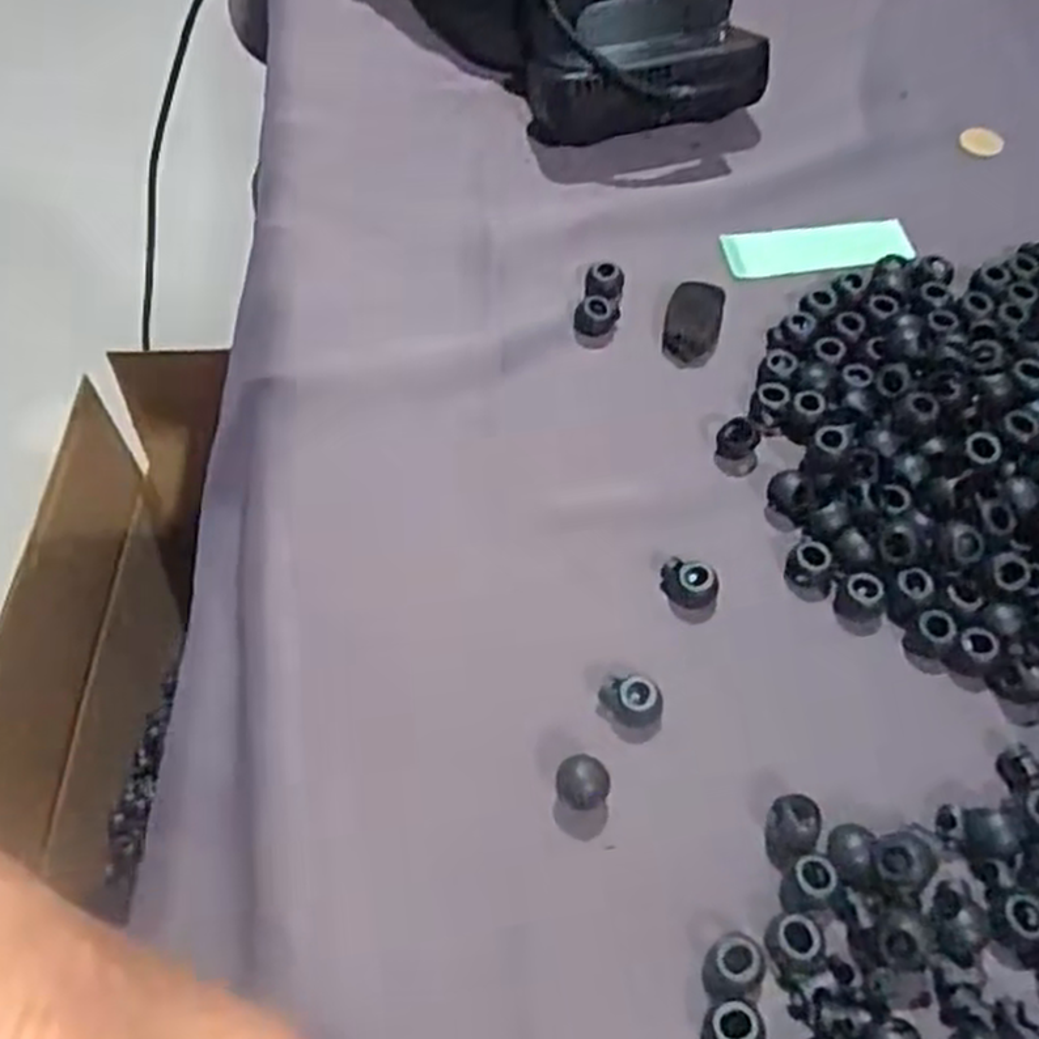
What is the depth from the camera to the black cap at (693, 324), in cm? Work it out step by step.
Opposite edges: (700, 281), (684, 366)
Actual size across the view ≈ 3.4 cm
Size in the image = √((700 − 684)² + (366 − 281)²) = 86 px
Focal length ≈ 1020 px
Depth = focal length × actual size / size in the image = 1020 × 3.4 / 86 = 40.3 cm
